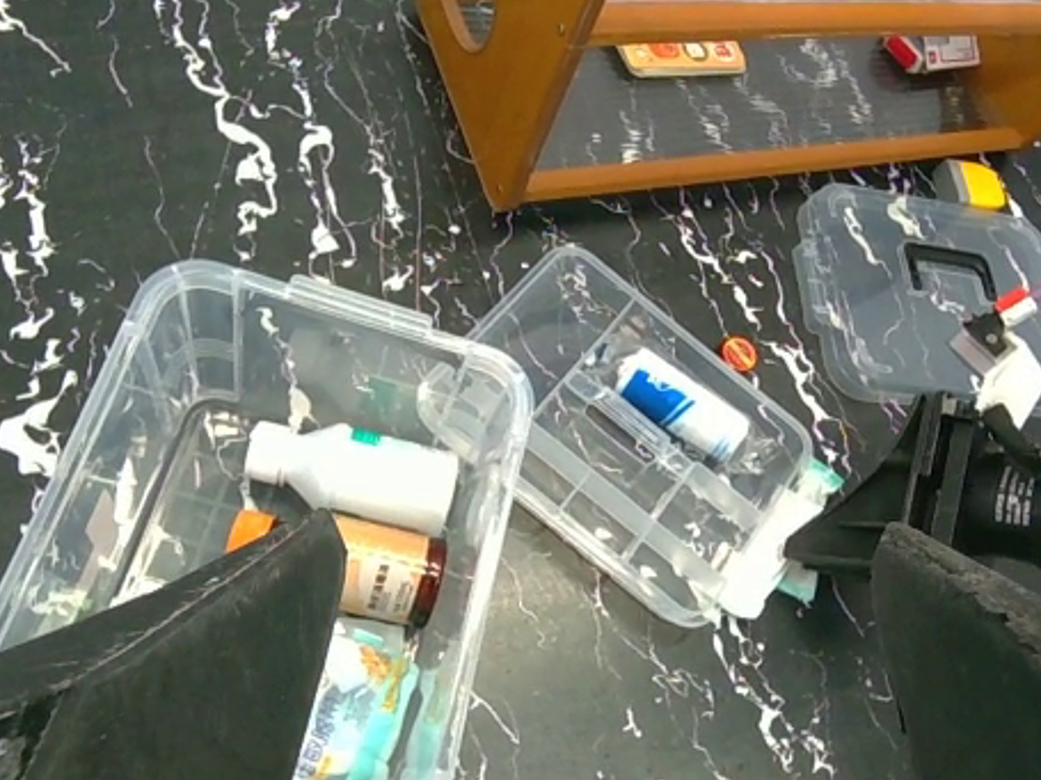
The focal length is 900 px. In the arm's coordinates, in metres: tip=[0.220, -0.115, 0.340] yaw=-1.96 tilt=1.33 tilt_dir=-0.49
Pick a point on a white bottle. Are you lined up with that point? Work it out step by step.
White bottle: pixel (362, 474)
Spot straight below the gripper: (371, 729)
Offset right in the image ≈ -0.018 m
Offset up in the image ≈ 0.116 m
Image right, in the arm's axes = (cos(yaw), sin(yaw)) = (cos(-1.96), sin(-1.96)) = (-0.379, -0.925)
Image up, in the arm's axes = (-sin(yaw), cos(yaw)) = (0.925, -0.379)
Move = offset right × image right + offset up × image up = -0.018 × (-0.379, -0.925) + 0.116 × (0.925, -0.379) = (0.114, -0.027) m
Goal = tip + move = (0.220, -0.115) + (0.114, -0.027) = (0.334, -0.142) m
Length of the move = √(0.114² + (-0.027)²) = 0.117 m
Lined up (within 0.02 m)? 0.117 ≥ 0.02, so no
